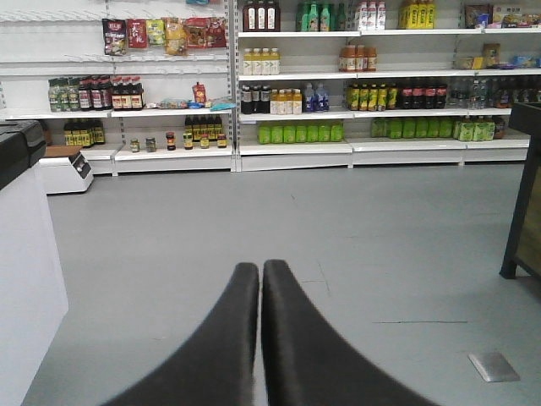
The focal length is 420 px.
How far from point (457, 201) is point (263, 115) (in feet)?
4.988

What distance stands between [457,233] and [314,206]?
2.649 ft

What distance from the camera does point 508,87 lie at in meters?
3.381

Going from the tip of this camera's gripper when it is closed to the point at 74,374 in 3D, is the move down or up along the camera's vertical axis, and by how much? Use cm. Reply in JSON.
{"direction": "down", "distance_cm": 57.4}

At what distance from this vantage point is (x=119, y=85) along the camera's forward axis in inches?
123.39

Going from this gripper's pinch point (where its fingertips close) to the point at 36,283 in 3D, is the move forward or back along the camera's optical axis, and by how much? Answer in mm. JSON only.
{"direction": "forward", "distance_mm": 819}

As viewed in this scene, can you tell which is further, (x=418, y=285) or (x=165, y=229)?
(x=165, y=229)

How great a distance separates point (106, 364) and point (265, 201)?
4.885 ft

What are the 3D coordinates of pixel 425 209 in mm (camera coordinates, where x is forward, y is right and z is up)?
(2561, 1003, -149)

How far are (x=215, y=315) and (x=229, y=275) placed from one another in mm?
1827

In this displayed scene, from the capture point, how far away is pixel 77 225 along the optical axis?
2385mm

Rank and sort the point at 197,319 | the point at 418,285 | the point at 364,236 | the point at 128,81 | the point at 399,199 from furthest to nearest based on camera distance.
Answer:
the point at 128,81, the point at 399,199, the point at 364,236, the point at 418,285, the point at 197,319

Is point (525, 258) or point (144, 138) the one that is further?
point (144, 138)

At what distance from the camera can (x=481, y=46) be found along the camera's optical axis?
11.426ft

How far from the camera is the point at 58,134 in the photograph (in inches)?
136.09

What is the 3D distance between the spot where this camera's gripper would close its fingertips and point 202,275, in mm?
1810

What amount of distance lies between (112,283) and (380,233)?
136.9 centimetres

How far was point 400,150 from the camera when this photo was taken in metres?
3.325

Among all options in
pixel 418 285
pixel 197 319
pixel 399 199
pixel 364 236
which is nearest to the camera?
pixel 197 319

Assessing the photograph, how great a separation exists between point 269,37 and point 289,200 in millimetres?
1380

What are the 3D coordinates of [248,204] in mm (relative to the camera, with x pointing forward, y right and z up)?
(2655, -79, -123)

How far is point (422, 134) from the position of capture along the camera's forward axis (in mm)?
3543

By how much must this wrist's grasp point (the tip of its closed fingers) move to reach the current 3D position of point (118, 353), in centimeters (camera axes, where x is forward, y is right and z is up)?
(130.6, -48.4, -54.1)

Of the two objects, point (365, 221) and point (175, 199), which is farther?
point (175, 199)

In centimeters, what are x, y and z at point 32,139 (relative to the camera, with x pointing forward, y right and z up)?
(92.1, -50.1, 9.9)

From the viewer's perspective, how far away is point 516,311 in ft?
5.321

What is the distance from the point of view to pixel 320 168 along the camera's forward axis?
10.958 feet
